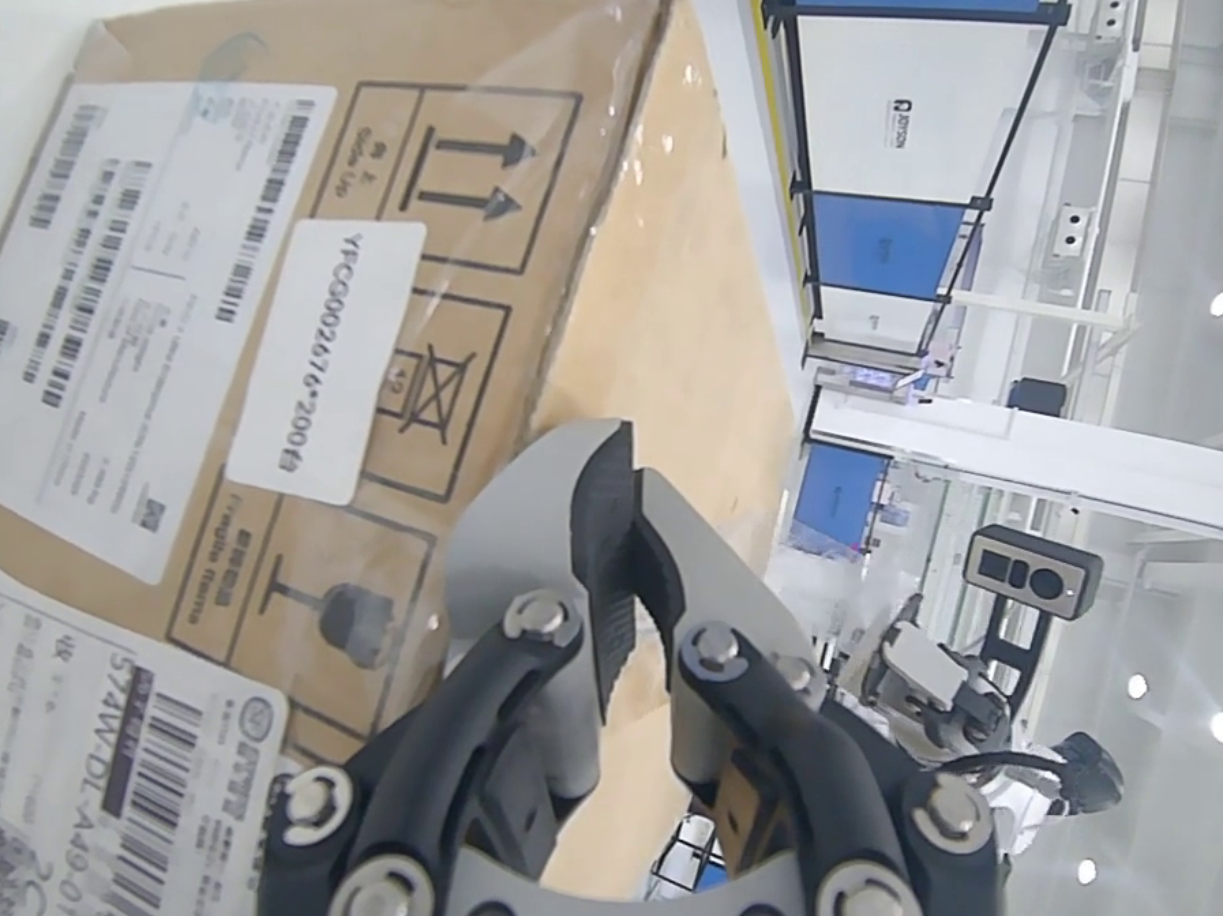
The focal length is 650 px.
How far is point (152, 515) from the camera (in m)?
0.12
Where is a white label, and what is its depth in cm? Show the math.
Location: (107, 340)
Edges: (39, 525), (198, 84)
Size in pixels = √((198 - 39)² + (525 - 84)²) = 469 px
Actual size ≈ 9.8 cm
Distance from the camera = focal length × actual size / size in pixels = 650 × 9.8 / 469 = 13.6 cm
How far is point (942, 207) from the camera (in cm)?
354.0
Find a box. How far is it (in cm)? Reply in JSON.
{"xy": [312, 254], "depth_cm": 11.5}
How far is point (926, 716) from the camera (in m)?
0.33
